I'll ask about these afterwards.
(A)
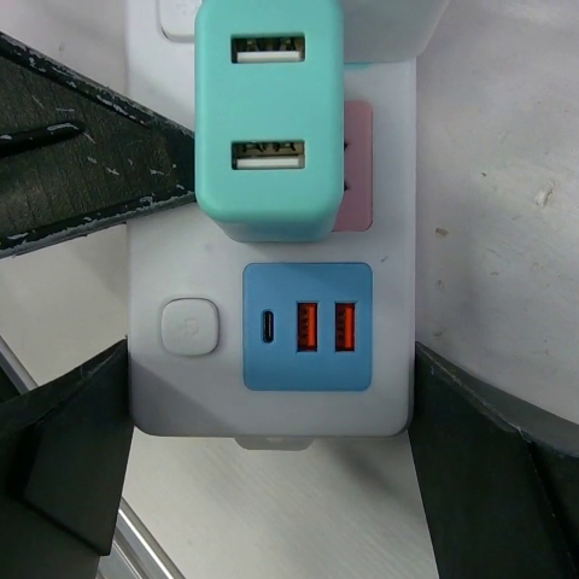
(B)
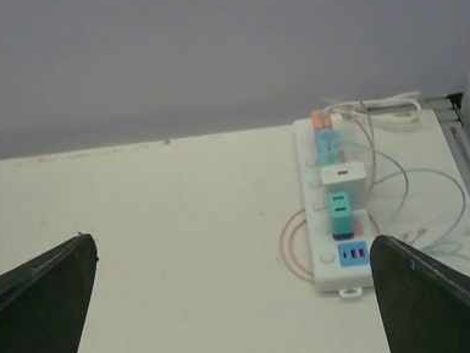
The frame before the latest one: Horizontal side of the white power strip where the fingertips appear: right
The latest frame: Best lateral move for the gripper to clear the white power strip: left.
